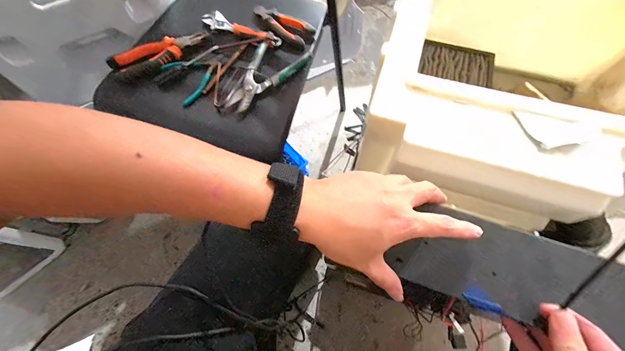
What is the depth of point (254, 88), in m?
0.52
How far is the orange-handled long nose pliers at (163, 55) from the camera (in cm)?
54.2
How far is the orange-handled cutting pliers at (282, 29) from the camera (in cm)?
55.8
